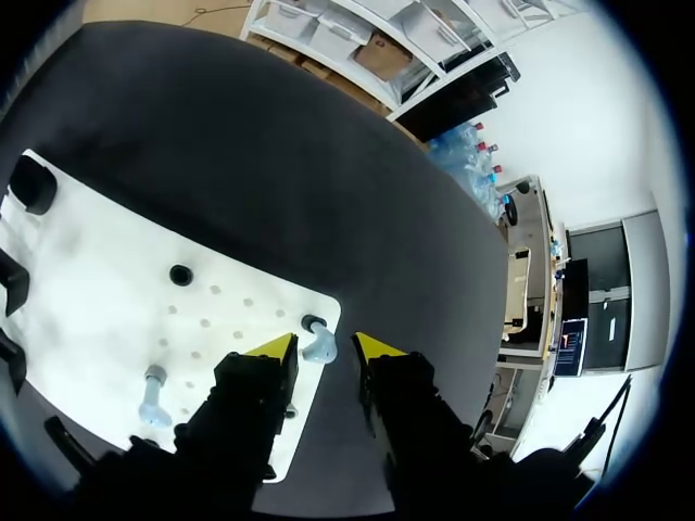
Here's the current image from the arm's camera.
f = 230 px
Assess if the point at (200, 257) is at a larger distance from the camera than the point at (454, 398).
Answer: no
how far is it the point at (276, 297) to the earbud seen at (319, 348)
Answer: around 0.041 meters
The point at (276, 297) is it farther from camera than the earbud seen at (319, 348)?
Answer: yes
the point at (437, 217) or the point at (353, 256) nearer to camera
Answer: the point at (353, 256)
